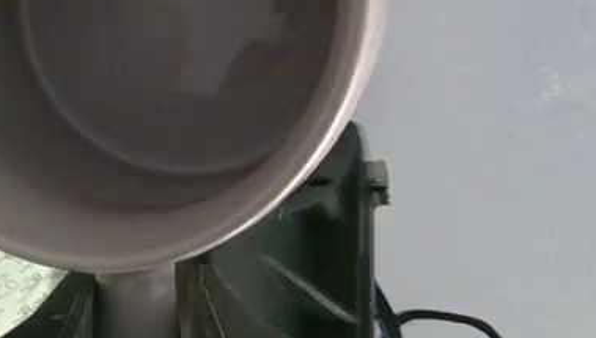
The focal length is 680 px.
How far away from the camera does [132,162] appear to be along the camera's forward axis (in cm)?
13.9

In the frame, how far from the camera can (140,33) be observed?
5.41 inches

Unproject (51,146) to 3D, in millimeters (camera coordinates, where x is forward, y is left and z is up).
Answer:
(128, 49, 4)

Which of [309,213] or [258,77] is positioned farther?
[309,213]

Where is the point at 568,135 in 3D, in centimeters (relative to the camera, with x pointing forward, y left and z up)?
(56.0, -19.8, 2.4)

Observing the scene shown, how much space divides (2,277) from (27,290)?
0.030 m

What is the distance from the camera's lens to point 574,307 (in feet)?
2.044

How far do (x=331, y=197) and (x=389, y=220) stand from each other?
0.449 metres

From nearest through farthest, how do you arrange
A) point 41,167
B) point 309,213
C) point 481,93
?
point 41,167 < point 309,213 < point 481,93

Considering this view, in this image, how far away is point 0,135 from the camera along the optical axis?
119 millimetres

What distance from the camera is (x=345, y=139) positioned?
0.247m

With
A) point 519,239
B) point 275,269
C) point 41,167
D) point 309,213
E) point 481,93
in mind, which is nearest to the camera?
point 41,167

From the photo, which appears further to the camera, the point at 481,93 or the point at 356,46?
the point at 481,93

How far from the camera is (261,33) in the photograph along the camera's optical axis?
136 millimetres

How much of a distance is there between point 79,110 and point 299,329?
10.5 cm

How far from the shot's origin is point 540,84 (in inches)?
21.68

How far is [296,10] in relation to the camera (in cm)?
13.6

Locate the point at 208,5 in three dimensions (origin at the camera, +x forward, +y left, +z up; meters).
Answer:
(0.137, 0.018, 0.033)

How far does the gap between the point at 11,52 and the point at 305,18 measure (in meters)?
0.061

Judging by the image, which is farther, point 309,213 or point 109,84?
point 309,213

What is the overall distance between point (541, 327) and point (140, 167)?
1.908ft

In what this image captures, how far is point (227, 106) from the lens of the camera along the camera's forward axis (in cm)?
13.7
